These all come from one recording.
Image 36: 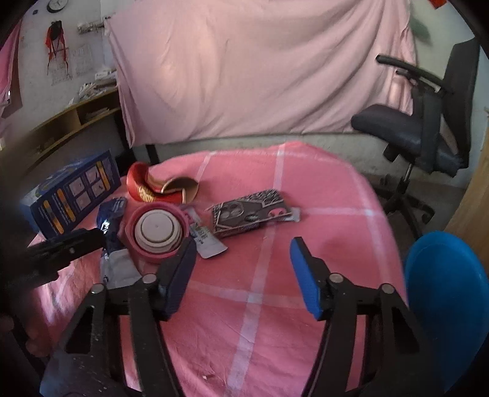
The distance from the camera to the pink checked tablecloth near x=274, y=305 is 105mm.
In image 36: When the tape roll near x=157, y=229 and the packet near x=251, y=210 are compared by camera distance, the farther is the packet.
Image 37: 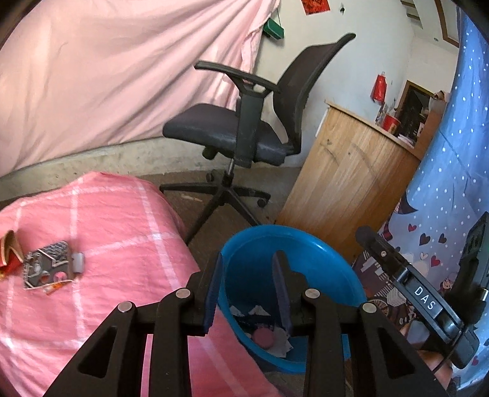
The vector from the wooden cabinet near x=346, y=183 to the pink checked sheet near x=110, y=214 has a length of 628mm.
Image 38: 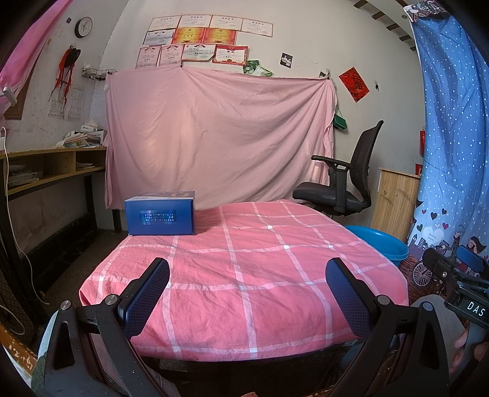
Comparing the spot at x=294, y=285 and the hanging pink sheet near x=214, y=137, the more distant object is the hanging pink sheet near x=214, y=137.
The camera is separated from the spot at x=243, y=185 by 1397mm.
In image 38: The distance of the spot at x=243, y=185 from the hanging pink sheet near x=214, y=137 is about 421mm.
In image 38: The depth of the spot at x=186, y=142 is 1246mm.
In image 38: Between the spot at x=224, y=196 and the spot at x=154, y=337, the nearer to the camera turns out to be the spot at x=154, y=337.
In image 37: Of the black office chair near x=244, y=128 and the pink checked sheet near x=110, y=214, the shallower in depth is the pink checked sheet.
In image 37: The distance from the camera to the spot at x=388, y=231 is 299mm.
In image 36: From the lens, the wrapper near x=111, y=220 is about 154mm away.
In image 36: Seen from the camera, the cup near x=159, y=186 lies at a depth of 191mm.
